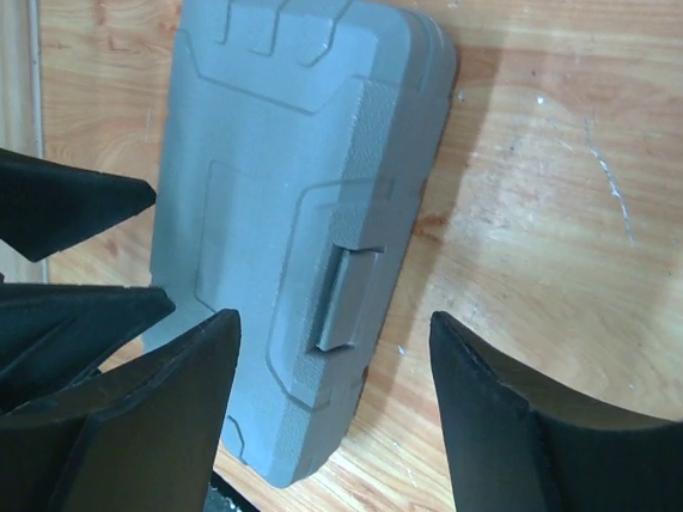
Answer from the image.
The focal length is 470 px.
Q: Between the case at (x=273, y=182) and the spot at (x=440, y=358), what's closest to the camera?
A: the spot at (x=440, y=358)
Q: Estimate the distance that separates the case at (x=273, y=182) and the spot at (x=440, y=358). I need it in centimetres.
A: 8.8 cm
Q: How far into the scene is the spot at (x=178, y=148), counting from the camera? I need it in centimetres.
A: 20.6 cm
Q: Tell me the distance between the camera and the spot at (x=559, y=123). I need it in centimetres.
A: 15.5 cm
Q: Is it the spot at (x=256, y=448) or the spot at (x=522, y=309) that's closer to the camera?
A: the spot at (x=522, y=309)
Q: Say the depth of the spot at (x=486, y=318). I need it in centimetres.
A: 18.0 cm
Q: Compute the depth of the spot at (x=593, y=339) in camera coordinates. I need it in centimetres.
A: 15.7 cm
